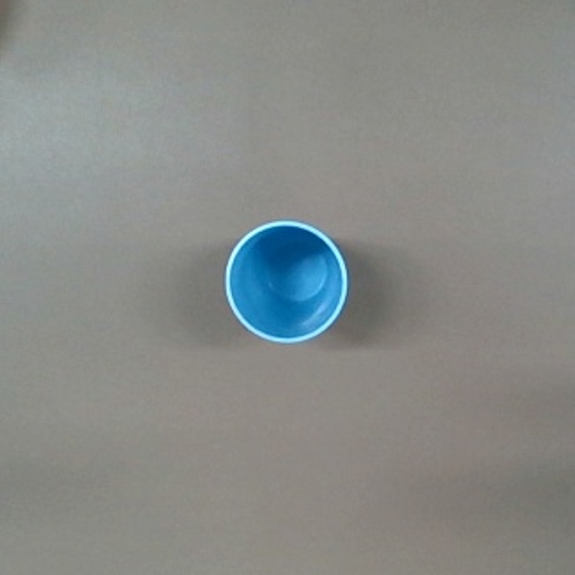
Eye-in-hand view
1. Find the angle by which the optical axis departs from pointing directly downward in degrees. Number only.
7
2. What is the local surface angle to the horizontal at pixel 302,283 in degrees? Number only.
4
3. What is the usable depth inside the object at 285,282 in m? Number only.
0.099
